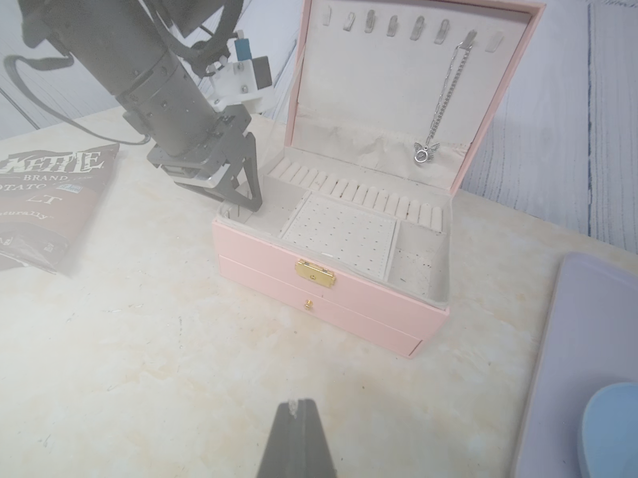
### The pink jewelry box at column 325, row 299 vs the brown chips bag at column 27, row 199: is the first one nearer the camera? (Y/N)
Y

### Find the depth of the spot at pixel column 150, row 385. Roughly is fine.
21 cm

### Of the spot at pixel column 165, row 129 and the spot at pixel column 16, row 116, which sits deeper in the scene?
the spot at pixel column 16, row 116

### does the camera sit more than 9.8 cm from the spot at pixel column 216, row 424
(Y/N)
Y

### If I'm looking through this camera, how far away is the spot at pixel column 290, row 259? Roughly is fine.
24 cm

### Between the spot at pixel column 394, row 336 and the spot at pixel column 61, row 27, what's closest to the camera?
the spot at pixel column 61, row 27

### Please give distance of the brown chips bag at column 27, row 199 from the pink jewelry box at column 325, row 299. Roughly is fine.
38 cm

